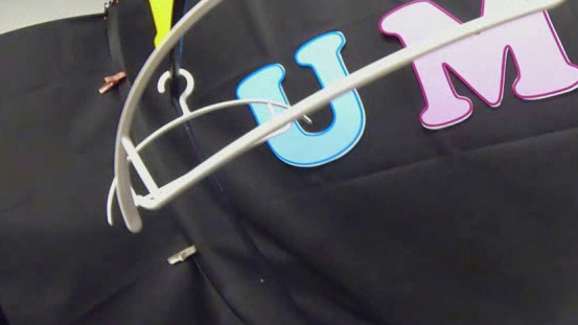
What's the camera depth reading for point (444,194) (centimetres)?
66.8

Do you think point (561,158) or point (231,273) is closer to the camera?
point (561,158)

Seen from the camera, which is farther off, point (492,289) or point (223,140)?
point (223,140)

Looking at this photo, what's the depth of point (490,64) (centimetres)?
53.7

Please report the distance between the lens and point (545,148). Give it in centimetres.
51.6

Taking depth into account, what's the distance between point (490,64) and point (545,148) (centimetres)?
22.5

